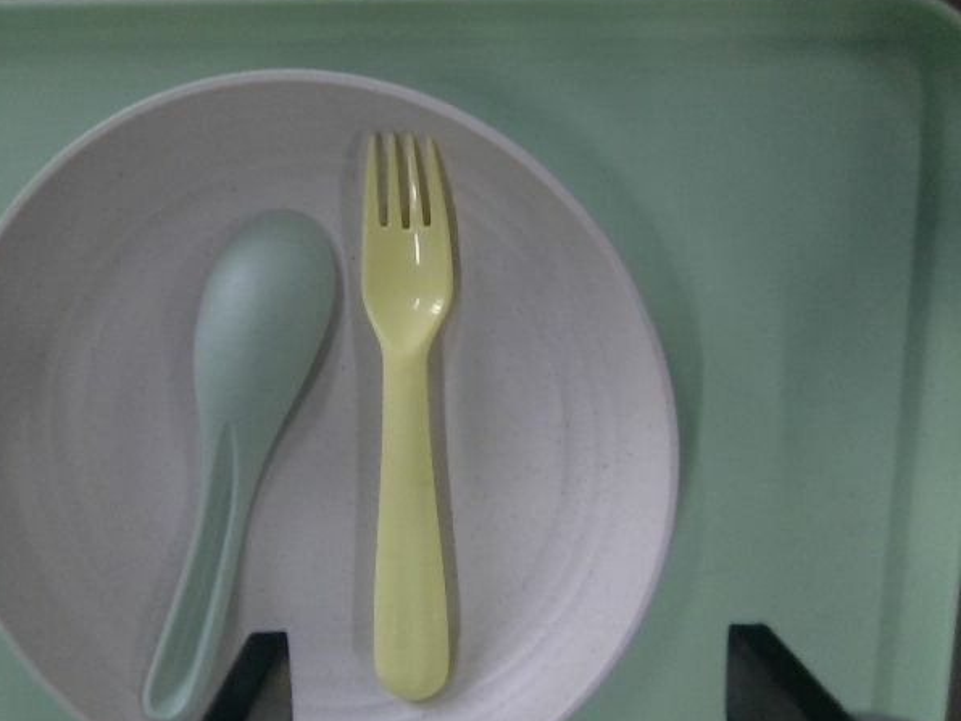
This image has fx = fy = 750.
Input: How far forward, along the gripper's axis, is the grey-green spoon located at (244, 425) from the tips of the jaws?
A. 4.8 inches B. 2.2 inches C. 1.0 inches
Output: B.
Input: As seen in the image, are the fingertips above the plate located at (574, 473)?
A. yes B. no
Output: B.
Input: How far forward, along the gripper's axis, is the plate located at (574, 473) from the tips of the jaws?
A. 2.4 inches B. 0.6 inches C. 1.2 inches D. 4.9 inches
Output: A.
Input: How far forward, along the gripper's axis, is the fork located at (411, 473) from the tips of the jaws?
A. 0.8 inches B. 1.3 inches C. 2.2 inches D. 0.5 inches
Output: C.
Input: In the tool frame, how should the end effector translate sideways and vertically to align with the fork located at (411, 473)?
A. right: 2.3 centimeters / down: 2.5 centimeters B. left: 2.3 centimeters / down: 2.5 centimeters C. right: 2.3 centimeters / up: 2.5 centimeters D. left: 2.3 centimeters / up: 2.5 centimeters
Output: D.
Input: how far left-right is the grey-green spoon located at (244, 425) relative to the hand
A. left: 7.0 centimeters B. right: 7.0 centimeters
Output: A.
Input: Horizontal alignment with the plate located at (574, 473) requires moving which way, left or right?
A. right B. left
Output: A.
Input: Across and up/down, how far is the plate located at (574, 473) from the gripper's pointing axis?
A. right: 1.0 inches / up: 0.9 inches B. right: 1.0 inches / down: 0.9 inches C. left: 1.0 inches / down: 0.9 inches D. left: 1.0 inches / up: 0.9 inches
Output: A.
